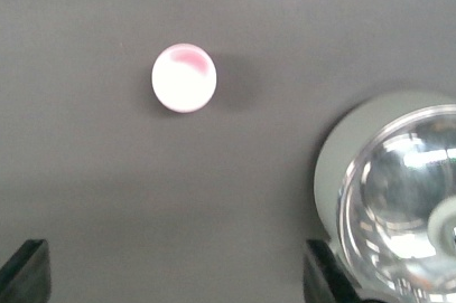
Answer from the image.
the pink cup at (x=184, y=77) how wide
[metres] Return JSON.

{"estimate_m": 0.078}

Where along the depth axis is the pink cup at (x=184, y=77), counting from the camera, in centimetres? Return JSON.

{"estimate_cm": 53.0}

